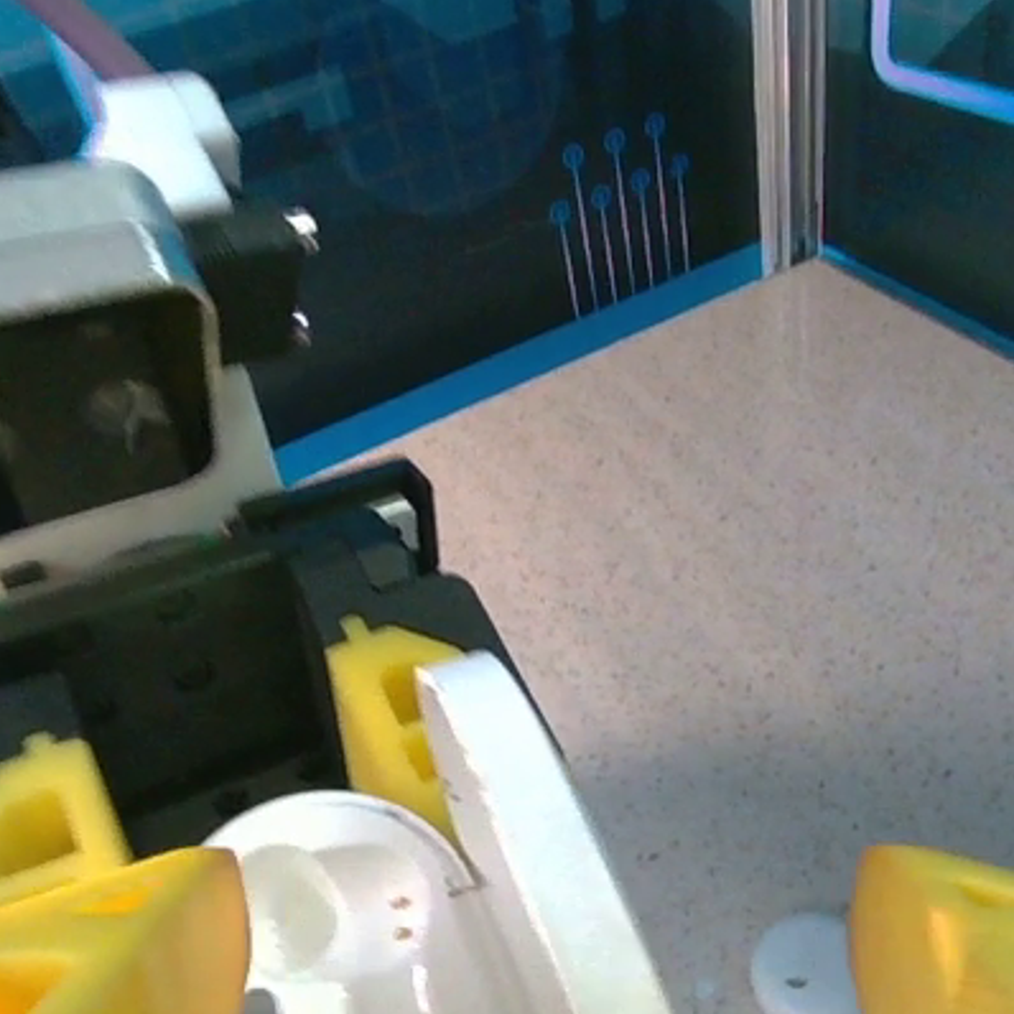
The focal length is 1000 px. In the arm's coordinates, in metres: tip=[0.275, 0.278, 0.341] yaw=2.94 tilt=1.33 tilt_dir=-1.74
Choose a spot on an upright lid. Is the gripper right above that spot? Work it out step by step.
Upright lid: pixel (556, 903)
Spot straight below the gripper: (548, 900)
Error right in the image: about 0.002 m
Error up in the image: about -0.003 m
Image right, in the arm's axes = (cos(yaw), sin(yaw)) = (cos(2.94), sin(2.94)) = (-0.980, 0.200)
Image up, in the arm's axes = (-sin(yaw), cos(yaw)) = (-0.200, -0.980)
Move = error right * image right + error up * image up = 0.002 * (-0.980, 0.200) + (-0.003) * (-0.200, -0.980) = (-0.001, 0.003) m
New position = tip + move = (0.275, 0.278) + (-0.001, 0.003) = (0.274, 0.281) m
Length of the move = sqrt((-0.001)^2 + 0.003^2) = 0.003 m
Lined up (within 0.02 m)? 0.003 < 0.02, so yes
